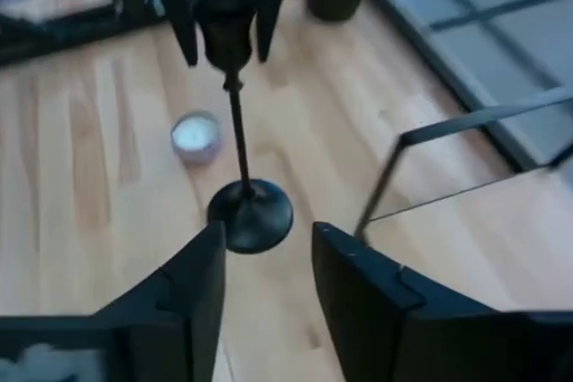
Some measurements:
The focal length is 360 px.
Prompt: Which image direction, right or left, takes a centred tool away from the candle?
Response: Right.

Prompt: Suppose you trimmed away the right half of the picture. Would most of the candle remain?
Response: Yes.

